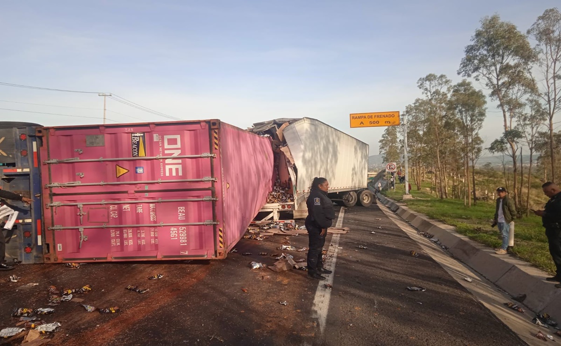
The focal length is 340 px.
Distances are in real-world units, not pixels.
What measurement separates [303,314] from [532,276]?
4048 mm

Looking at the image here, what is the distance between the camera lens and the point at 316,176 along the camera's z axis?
1227cm

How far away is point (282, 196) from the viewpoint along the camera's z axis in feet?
37.9

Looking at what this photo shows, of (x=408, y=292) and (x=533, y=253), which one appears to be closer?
(x=408, y=292)

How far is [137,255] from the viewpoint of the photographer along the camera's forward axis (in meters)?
6.27

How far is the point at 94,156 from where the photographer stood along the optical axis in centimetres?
620

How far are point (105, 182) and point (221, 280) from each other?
109 inches

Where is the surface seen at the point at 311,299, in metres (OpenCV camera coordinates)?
(0.44, 1.79, 4.87)

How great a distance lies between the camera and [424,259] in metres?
7.52

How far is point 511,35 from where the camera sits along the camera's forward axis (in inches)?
601

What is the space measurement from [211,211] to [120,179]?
5.73 feet

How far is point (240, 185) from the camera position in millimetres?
7480

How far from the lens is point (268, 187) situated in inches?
434

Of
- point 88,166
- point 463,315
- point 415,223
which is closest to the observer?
point 463,315

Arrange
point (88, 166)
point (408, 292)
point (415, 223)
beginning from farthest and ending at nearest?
point (415, 223), point (88, 166), point (408, 292)

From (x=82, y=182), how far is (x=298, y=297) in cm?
434

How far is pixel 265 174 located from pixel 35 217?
19.0 ft

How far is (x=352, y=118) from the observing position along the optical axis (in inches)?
993

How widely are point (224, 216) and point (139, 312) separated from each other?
230 cm

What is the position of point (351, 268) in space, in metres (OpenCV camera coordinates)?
(1.36, 1.82, 6.58)

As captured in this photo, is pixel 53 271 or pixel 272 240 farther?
pixel 272 240

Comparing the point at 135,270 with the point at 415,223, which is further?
the point at 415,223

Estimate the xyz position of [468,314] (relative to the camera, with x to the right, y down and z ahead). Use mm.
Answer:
(2471, 1857, 4508)
